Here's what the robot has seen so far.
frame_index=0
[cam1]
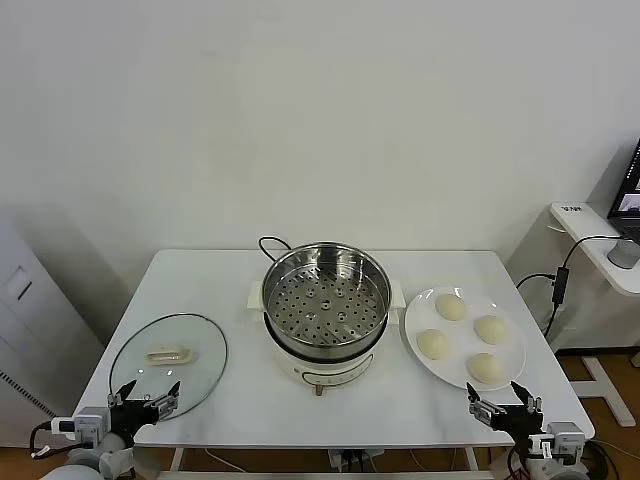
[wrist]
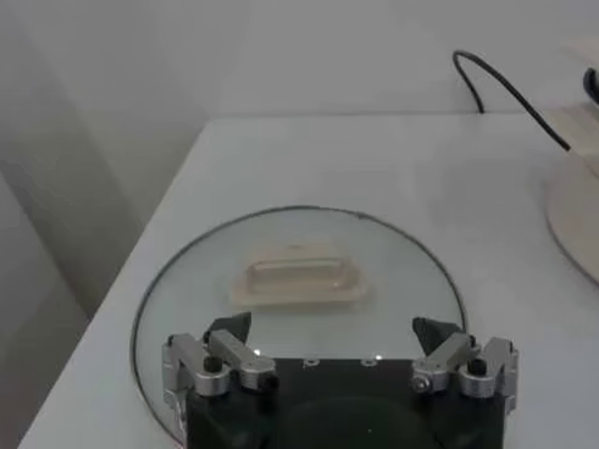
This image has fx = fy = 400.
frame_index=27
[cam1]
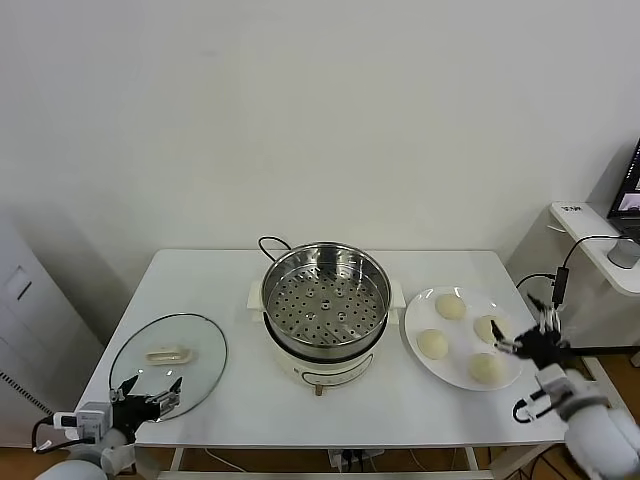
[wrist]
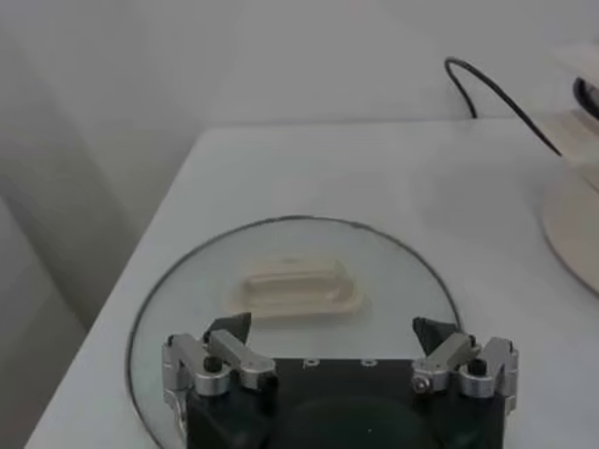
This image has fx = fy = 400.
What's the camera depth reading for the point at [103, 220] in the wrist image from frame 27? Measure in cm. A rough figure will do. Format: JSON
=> {"answer_cm": 79}
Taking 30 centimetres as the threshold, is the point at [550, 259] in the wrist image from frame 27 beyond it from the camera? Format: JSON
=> {"answer": true}
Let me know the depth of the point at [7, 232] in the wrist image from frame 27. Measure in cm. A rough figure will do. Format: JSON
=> {"answer_cm": 62}
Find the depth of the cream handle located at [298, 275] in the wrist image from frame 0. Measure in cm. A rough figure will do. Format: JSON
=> {"answer_cm": 33}
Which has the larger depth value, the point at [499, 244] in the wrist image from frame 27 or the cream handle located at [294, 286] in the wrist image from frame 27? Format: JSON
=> {"answer": "point at [499, 244] in the wrist image from frame 27"}
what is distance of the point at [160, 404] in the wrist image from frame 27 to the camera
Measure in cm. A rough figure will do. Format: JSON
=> {"answer_cm": 30}
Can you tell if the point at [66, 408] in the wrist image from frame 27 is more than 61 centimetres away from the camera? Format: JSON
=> {"answer": false}
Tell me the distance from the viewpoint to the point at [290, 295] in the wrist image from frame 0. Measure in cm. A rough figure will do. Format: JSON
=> {"answer_cm": 33}
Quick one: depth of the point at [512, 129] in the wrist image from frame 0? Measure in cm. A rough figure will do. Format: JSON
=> {"answer_cm": 60}
